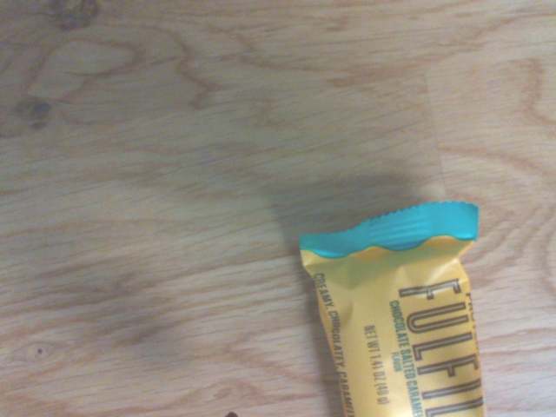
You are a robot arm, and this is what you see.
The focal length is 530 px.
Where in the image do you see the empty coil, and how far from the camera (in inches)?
The camera can't see the empty coil from here.
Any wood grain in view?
Yes
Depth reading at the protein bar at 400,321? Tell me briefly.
Close to 6.2 inches.
